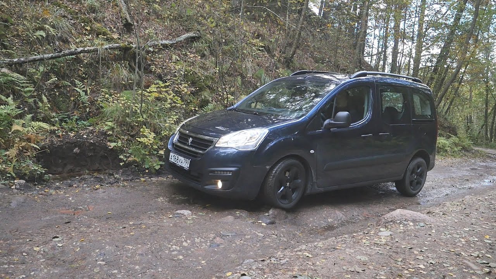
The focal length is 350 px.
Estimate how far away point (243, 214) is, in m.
4.629
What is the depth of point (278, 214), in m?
4.746
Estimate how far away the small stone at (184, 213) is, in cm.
452.7
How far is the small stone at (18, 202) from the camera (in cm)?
452.0
